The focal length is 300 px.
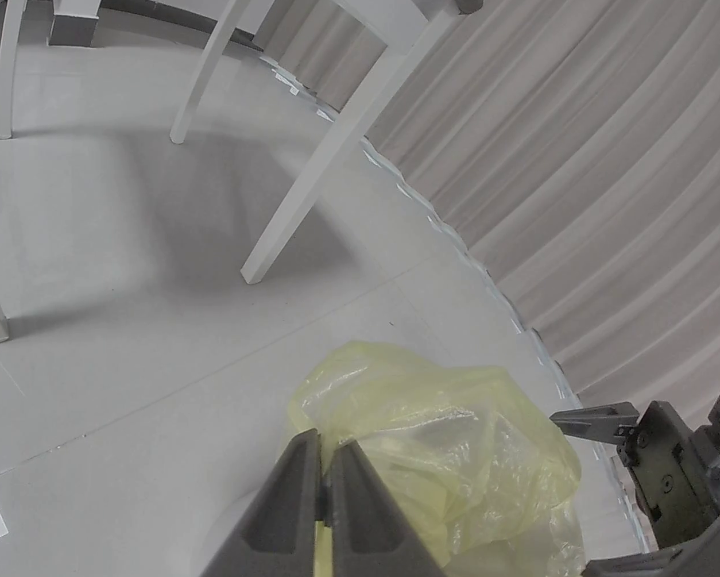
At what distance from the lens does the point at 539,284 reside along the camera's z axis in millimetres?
1194

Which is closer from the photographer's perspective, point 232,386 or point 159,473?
point 159,473

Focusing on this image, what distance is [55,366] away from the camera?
19.2 cm

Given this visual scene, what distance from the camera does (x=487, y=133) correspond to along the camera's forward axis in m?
1.15

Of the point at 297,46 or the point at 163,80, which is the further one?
the point at 297,46

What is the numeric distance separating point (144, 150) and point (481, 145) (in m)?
1.24

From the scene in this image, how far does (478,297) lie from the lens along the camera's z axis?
1073 mm

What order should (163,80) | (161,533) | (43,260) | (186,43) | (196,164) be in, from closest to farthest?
1. (161,533)
2. (43,260)
3. (196,164)
4. (163,80)
5. (186,43)

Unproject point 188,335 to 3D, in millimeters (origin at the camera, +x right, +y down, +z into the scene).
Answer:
(-202, 58, 315)

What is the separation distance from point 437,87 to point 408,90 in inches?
5.47

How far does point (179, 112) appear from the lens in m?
0.47

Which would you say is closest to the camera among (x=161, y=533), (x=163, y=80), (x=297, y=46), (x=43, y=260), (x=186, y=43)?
(x=161, y=533)

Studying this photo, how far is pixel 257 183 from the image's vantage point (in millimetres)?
604

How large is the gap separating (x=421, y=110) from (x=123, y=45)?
4.009 ft

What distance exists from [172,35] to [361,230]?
1.34 metres

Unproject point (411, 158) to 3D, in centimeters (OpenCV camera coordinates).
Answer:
(25.4, -60.3, 132.9)

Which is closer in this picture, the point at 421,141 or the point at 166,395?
the point at 166,395

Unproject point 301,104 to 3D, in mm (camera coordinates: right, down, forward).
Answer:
(-256, -881, 1258)

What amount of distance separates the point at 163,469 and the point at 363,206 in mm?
819

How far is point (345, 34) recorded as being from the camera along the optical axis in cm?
125.2

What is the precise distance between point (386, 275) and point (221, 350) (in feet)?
1.50

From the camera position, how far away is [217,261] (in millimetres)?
409

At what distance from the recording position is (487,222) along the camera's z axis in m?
1.23
